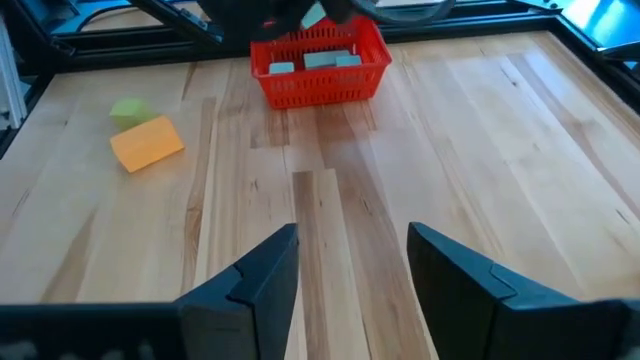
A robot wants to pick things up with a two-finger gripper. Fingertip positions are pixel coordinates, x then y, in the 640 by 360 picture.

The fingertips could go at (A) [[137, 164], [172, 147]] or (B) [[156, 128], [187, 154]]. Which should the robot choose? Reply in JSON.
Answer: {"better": "B", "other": "too_narrow"}

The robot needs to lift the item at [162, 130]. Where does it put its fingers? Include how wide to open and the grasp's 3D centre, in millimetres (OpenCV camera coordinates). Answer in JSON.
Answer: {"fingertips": [[110, 170], [190, 131]], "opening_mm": 89, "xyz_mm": [-187, -34, 346]}

